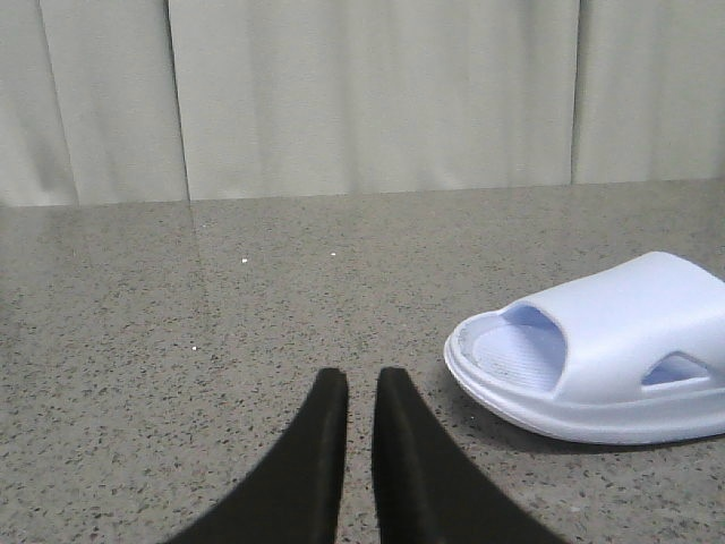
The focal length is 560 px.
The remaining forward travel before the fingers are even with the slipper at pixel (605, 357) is 4 inches.
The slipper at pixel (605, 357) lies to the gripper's right.
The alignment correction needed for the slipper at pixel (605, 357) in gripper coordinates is 4 inches right and 2 inches down.
